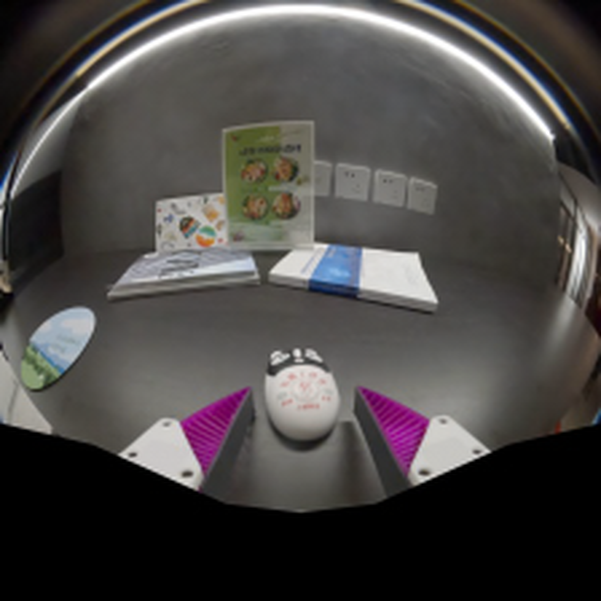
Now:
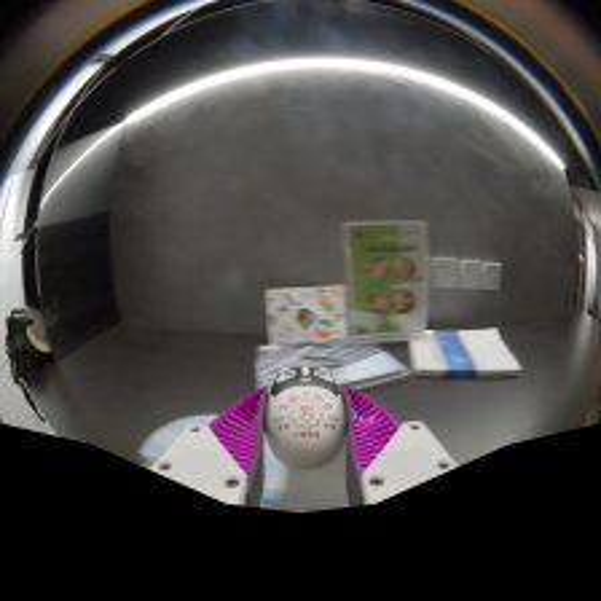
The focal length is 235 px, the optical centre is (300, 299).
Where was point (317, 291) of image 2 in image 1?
[201, 199]
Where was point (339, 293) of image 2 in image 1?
[222, 201]
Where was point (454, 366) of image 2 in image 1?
[326, 277]
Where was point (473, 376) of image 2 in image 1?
[354, 296]
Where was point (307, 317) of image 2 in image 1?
[189, 226]
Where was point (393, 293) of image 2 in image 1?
[271, 196]
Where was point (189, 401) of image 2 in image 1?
[72, 299]
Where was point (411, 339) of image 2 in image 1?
[295, 249]
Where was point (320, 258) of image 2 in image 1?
[208, 168]
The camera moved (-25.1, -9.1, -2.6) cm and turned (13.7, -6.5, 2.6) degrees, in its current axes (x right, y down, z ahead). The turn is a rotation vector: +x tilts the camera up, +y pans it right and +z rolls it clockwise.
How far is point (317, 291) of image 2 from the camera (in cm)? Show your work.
In image 1: (201, 199)
Lens distortion: too large to triangulate
Depth ≈ 64.1 cm
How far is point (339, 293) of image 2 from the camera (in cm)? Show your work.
In image 1: (222, 201)
Lens distortion: too large to triangulate
Depth ≈ 64.5 cm
